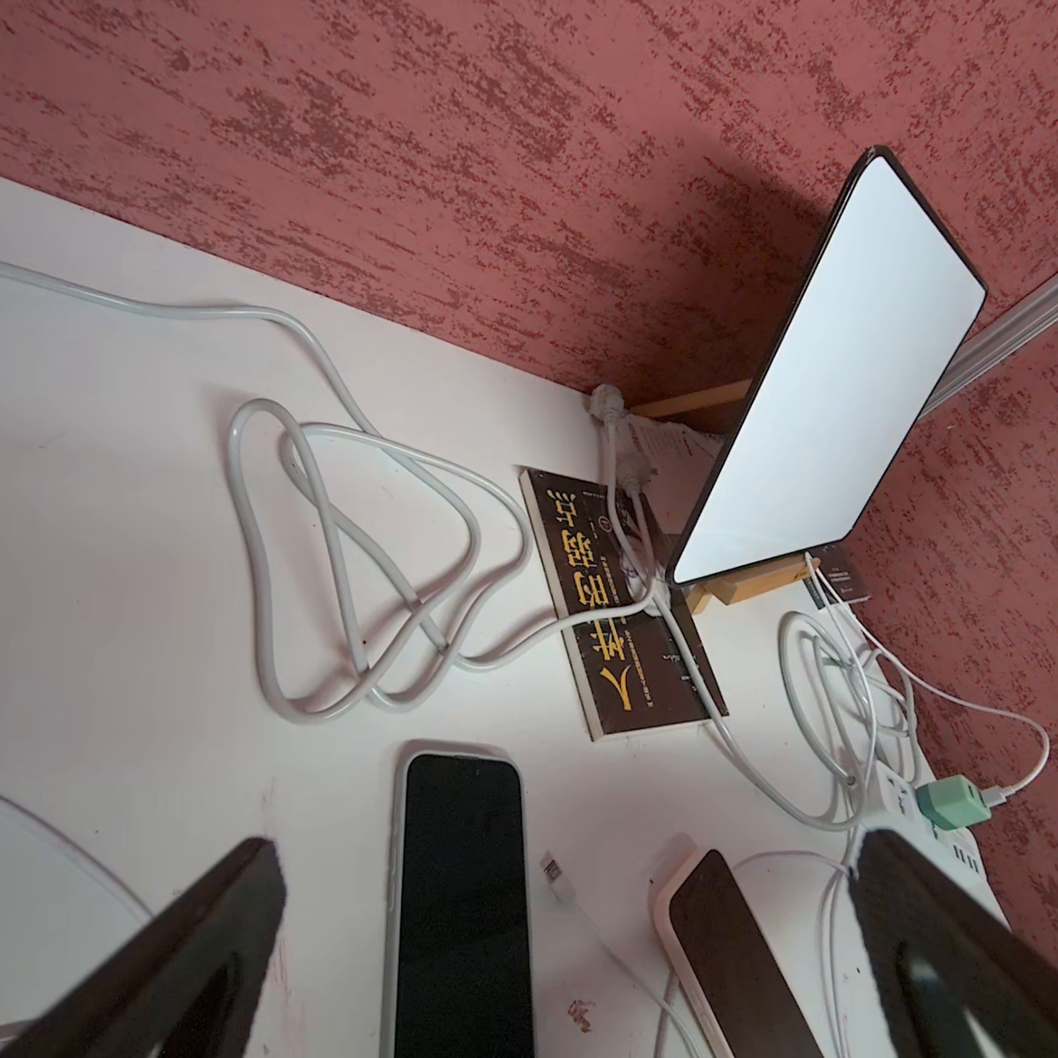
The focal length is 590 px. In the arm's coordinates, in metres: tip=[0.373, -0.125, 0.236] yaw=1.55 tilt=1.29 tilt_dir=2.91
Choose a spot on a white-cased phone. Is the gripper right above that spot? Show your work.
White-cased phone: pixel (462, 898)
Spot straight below the gripper: (222, 1006)
Offset right in the image ≈ 0.092 m
Offset up in the image ≈ 0.044 m
Image right, in the arm's axes = (cos(yaw), sin(yaw)) = (cos(1.55), sin(1.55)) = (0.021, 1.000)
Image up, in the arm's axes = (-sin(yaw), cos(yaw)) = (-1.000, 0.021)
Move = offset right × image right + offset up × image up = 0.092 × (0.021, 1.000) + 0.044 × (-1.000, 0.021) = (-0.042, 0.093) m
New position = tip + move = (0.373, -0.125) + (-0.042, 0.093) = (0.331, -0.032) m
Length of the move = √((-0.042)² + 0.093²) = 0.102 m
Lined up (within 0.02 m)? 0.102 ≥ 0.02, so no
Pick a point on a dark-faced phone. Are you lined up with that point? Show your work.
Dark-faced phone: pixel (727, 963)
Spot straight below the gripper: (222, 1006)
Offset right in the image ≈ 0.274 m
Offset up in the image ≈ 0.035 m
Image right, in the arm's axes = (cos(yaw), sin(yaw)) = (cos(1.55), sin(1.55)) = (0.021, 1.000)
Image up, in the arm's axes = (-sin(yaw), cos(yaw)) = (-1.000, 0.021)
Move = offset right × image right + offset up × image up = 0.274 × (0.021, 1.000) + 0.035 × (-1.000, 0.021) = (-0.029, 0.275) m
New position = tip + move = (0.373, -0.125) + (-0.029, 0.275) = (0.344, 0.150) m
Length of the move = √((-0.029)² + 0.275²) = 0.277 m
Lined up (within 0.02 m)? 0.277 ≥ 0.02, so no
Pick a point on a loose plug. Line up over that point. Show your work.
Loose plug: pixel (555, 867)
Spot straight below the gripper: (222, 1006)
Offset right in the image ≈ 0.152 m
Offset up in the image ≈ 0.068 m
Image right, in the arm's axes = (cos(yaw), sin(yaw)) = (cos(1.55), sin(1.55)) = (0.021, 1.000)
Image up, in the arm's axes = (-sin(yaw), cos(yaw)) = (-1.000, 0.021)
Move = offset right × image right + offset up × image up = 0.152 × (0.021, 1.000) + 0.068 × (-1.000, 0.021) = (-0.065, 0.153) m
New position = tip + move = (0.373, -0.125) + (-0.065, 0.153) = (0.308, 0.028) m
Length of the move = √((-0.065)² + 0.153²) = 0.166 m
Lined up before moving (within 0.02 m)? 0.166 ≥ 0.02, so no
